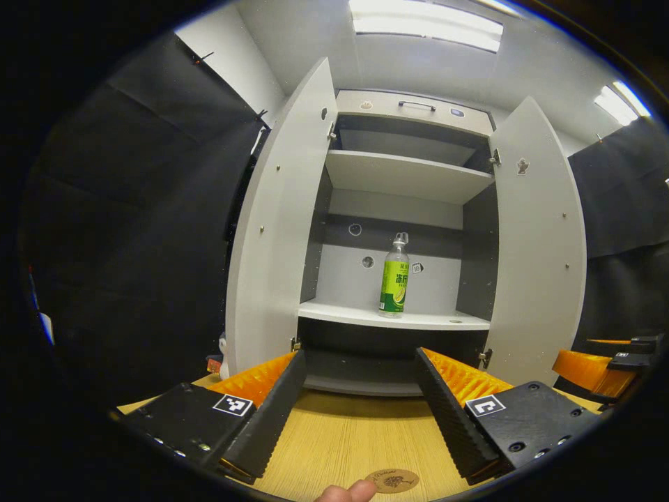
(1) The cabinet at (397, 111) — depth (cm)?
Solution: 50.0
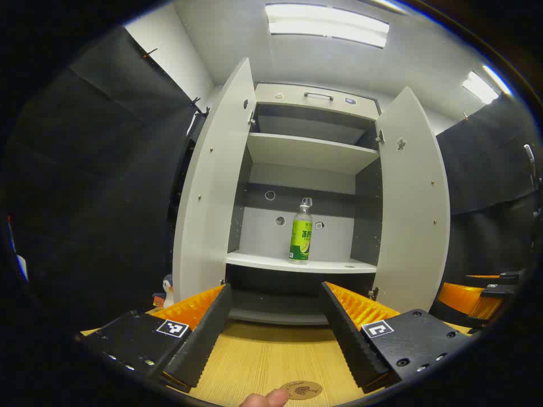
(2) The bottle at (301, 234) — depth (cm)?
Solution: 50.3
